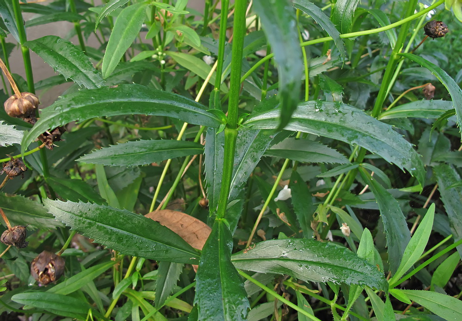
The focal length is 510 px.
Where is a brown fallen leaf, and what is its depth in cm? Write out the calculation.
Position in the image: (183, 226)
Edges: (151, 211), (207, 238)
Size in the image = √((207 − 151)² + (238 − 211)²) = 62 px
Actual size ≈ 3.7 cm
Distance from the camera = focal length × actual size ÷ size in the image = 510 × 3.7 ÷ 62 = 30.4 cm
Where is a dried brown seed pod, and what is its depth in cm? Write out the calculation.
Position in the image: (21, 105)
Edges: (4, 109), (39, 102)
Size in the image = √((39 − 4)² + (109 − 102)²) = 36 px
Actual size ≈ 1.8 cm
Distance from the camera = focal length × actual size ÷ size in the image = 510 × 1.8 ÷ 36 = 25.5 cm
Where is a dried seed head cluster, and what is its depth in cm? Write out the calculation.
Position in the image: (47, 267)
Edges: (32, 275), (63, 259)
Size in the image = √((63 − 32)² + (275 − 259)²) = 35 px
Actual size ≈ 2.1 cm
Distance from the camera = focal length × actual size ÷ size in the image = 510 × 2.1 ÷ 35 = 30.6 cm
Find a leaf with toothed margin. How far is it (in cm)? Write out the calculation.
Position in the image: (118, 106)
Edges: (42, 113), (215, 115)
Size in the image = √((215 − 42)² + (115 − 113)²) = 173 px
Actual size ≈ 7.5 cm
Distance from the camera = focal length × actual size ÷ size in the image = 510 × 7.5 ÷ 173 = 22.1 cm
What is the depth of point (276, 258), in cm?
26.1
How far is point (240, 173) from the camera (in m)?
0.271
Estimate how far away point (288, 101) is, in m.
0.155
